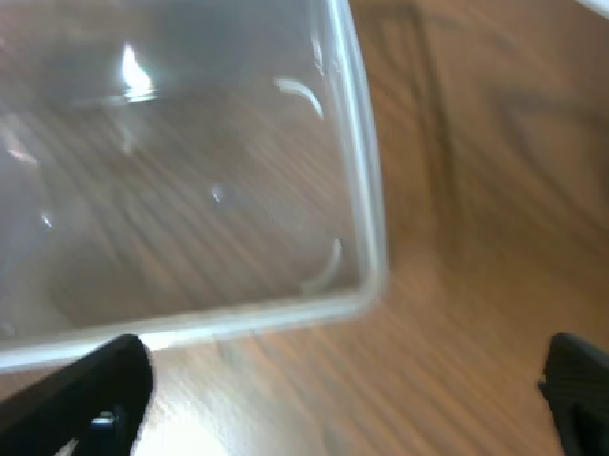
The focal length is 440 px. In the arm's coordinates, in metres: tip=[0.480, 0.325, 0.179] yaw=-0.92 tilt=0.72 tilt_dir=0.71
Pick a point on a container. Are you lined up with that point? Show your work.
Container: at (144, 191)
Spot straight below the gripper: (354, 350)
Offset right in the picture ≈ -0.144 m
Offset up in the picture ≈ 0.102 m
Picture right, in the arm's axes = (cos(yaw), sin(yaw)) = (cos(-0.92), sin(-0.92)) = (0.606, -0.796)
Picture up, in the arm's axes = (-sin(yaw), cos(yaw)) = (0.796, 0.606)
Move = offset right × picture right + offset up × picture up = -0.144 × (0.606, -0.796) + 0.102 × (0.796, 0.606) = (-0.006, 0.176) m
Target = tip + move = (0.480, 0.325) + (-0.006, 0.176) = (0.474, 0.501) m
Length of the move = √((-0.006)² + 0.176²) = 0.176 m
Lined up (within 0.02 m)? 0.176 ≥ 0.02, so no
